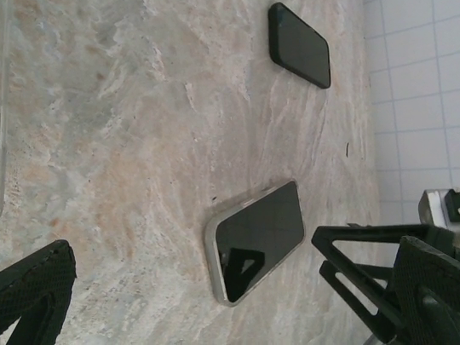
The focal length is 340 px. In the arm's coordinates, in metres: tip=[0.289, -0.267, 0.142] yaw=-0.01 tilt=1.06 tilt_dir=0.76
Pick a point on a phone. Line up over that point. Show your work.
Phone: at (250, 238)
Where the gripper would land: (38, 231)
Gap right in the picture ≈ 0.175 m
Gap up in the picture ≈ -0.018 m
Picture right, in the arm's axes = (cos(yaw), sin(yaw)) = (cos(-0.01), sin(-0.01)) = (1.000, -0.010)
Picture up, in the arm's axes = (-sin(yaw), cos(yaw)) = (0.010, 1.000)
Move = gap right * picture right + gap up * picture up = 0.175 * (1.000, -0.010) + (-0.018) * (0.010, 1.000) = (0.175, -0.020) m
Target = tip + move = (0.289, -0.267) + (0.175, -0.020) = (0.464, -0.287) m
Distance to move = sqrt(0.175^2 + (-0.020)^2) = 0.176 m
Lined up already (within 0.02 m)? 0.176 >= 0.02, so no
